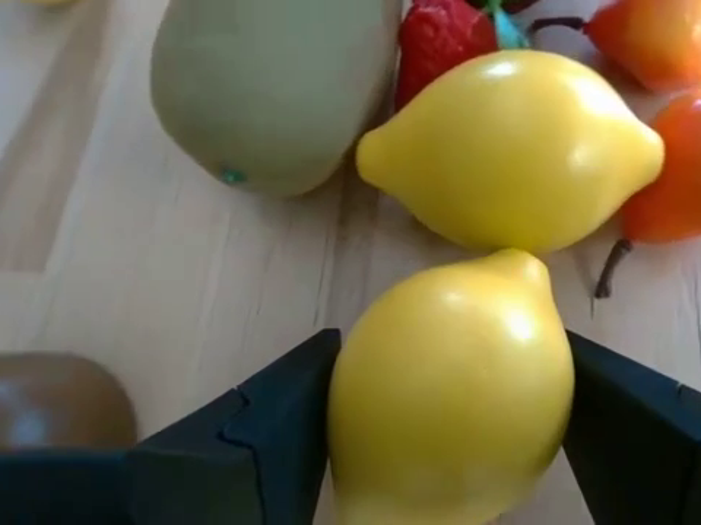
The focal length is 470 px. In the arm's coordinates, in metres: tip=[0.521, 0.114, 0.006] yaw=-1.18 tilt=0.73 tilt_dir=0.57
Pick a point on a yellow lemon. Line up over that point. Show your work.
Yellow lemon: at (450, 382)
Spot straight below the gripper: (448, 341)
Gap right in the picture: about 0.003 m
Gap up in the picture: about -0.014 m
Picture right, in the arm's axes = (cos(yaw), sin(yaw)) = (cos(-1.18), sin(-1.18)) = (0.381, -0.925)
Picture up, in the arm's axes = (-sin(yaw), cos(yaw)) = (0.925, 0.381)
Move = gap right * picture right + gap up * picture up = 0.003 * (0.381, -0.925) + (-0.014) * (0.925, 0.381) = (-0.012, -0.008) m
Target = tip + move = (0.521, 0.114) + (-0.012, -0.008) = (0.509, 0.106) m
Distance to move = sqrt((-0.012)^2 + (-0.008)^2) = 0.014 m
Already lined up (within 0.02 m)? 0.014 < 0.02, so yes
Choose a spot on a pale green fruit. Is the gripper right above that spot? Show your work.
Pale green fruit: at (272, 88)
Spot straight below the gripper: (448, 341)
Gap right in the picture: about -0.032 m
Gap up in the picture: about 0.046 m
Picture right, in the arm's axes = (cos(yaw), sin(yaw)) = (cos(-1.18), sin(-1.18)) = (0.381, -0.925)
Picture up, in the arm's axes = (-sin(yaw), cos(yaw)) = (0.925, 0.381)
Move = gap right * picture right + gap up * picture up = -0.032 * (0.381, -0.925) + 0.046 * (0.925, 0.381) = (0.030, 0.047) m
Target = tip + move = (0.521, 0.114) + (0.030, 0.047) = (0.551, 0.161) m
Distance to move = sqrt(0.030^2 + 0.047^2) = 0.056 m
Lined up (within 0.02 m)? 0.056 >= 0.02, so no
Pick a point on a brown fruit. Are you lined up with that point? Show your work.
Brown fruit: at (22, 401)
Spot straight below the gripper: (448, 341)
Gap right in the picture: about -0.087 m
Gap up in the picture: about -0.015 m
Picture right, in the arm's axes = (cos(yaw), sin(yaw)) = (cos(-1.18), sin(-1.18)) = (0.381, -0.925)
Picture up, in the arm's axes = (-sin(yaw), cos(yaw)) = (0.925, 0.381)
Move = gap right * picture right + gap up * picture up = -0.087 * (0.381, -0.925) + (-0.015) * (0.925, 0.381) = (-0.047, 0.075) m
Target = tip + move = (0.521, 0.114) + (-0.047, 0.075) = (0.474, 0.189) m
Distance to move = sqrt((-0.047)^2 + 0.075^2) = 0.089 m
Lined up (within 0.02 m)? 0.089 >= 0.02, so no
